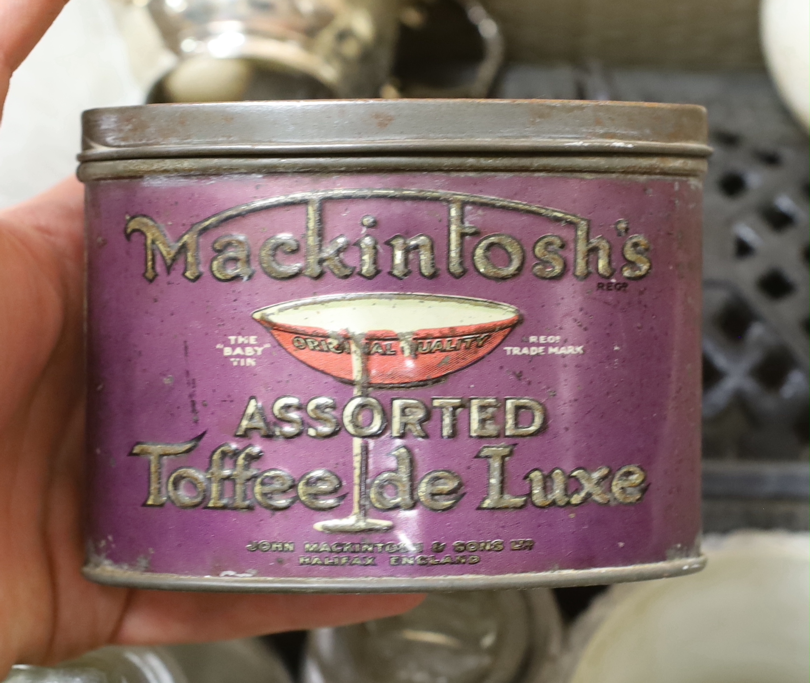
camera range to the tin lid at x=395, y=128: 20.4 cm
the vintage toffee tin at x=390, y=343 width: 10.4 cm
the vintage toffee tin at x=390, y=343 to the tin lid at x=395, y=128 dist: 3.6 cm
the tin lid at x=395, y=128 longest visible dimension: 10.5 cm
